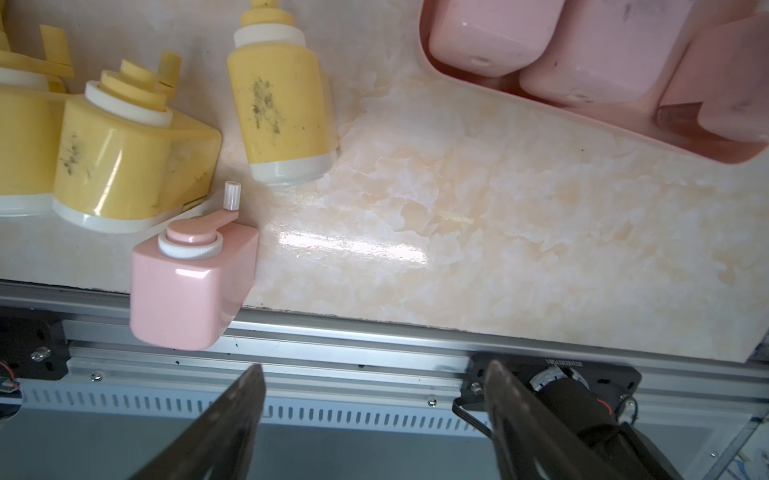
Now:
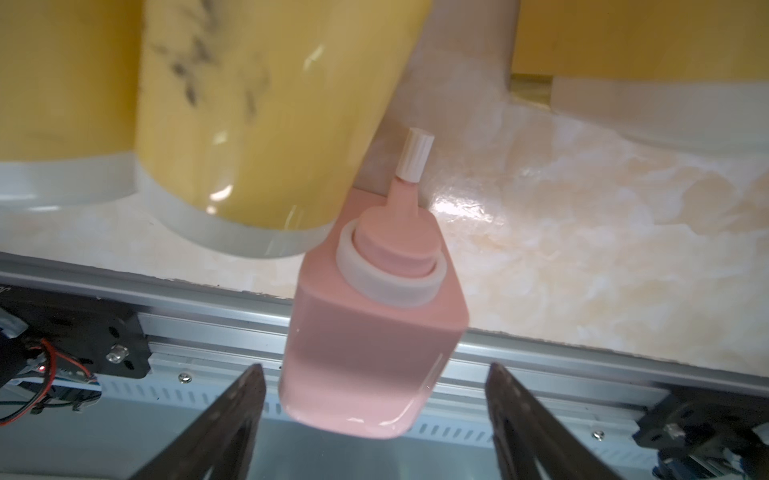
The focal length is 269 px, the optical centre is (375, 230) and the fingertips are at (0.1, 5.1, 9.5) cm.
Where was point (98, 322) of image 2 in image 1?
[28, 326]
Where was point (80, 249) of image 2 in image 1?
[23, 266]
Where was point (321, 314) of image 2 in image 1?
[146, 272]
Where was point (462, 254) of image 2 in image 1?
[288, 257]
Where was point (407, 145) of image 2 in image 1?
[225, 191]
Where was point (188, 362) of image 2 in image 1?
[101, 362]
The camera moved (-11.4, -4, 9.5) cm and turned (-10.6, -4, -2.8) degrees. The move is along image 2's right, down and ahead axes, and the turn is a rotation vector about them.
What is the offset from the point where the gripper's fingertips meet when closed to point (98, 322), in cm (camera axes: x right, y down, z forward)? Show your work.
Same point in image 1: (28, 326)
Lens distortion: small
With the camera's turn undone = (28, 326) rotated by (10.6, 4, 2.8) degrees = (83, 253)
Disparity in y = 253 - 322 = -69 px
Pixels from centre = 253 - 230 = 23 px
Depth = (focal length * move down - pixels from centre * move ahead) / disparity = (269 * (-4) - 23 * 9.5) / (-69) = (-1076 - 218.5) / (-69) = -1294.5 / (-69) = 18.8 cm
Right of the camera ~ -19.4 cm
Down from the camera ~ 6.1 cm
Offset = (right, down, depth) - fingertips = (-19.4, 6.1, 18.8) - (0.1, 5.1, 9.5) = (-19.5, 1.0, 9.3) cm
If I closed now, would that point be between the fingertips? no
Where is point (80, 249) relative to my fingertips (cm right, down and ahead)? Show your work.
Same point in image 1: (23, 266)
Lens distortion: small
With the camera's turn undone = (23, 266) rotated by (10.6, 4, 2.8) degrees = (70, 200)
Disparity in y = 200 - 249 = -49 px
Pixels from centre = 200 - 230 = -30 px
Depth = (focal length * move down - pixels from centre * move ahead) / disparity = (269 * (-4) - (-30) * 9.5) / (-49) = (-1076 - (-285)) / (-49) = -791 / (-49) = 16.1 cm
Right of the camera = (x - centre x) * depth / focal length = (80 - 375) * 16.1 / 269 = -17.7 cm
Down from the camera = (y - centre y) * depth / focal length = (249 - 230) * 16.1 / 269 = 1.1 cm
Offset = (right, down, depth) - fingertips = (-17.7, 1.1, 16.1) - (0.1, 5.1, 9.5) = (-17.8, -4.0, 6.6) cm
If I closed now, would that point be between the fingertips? no
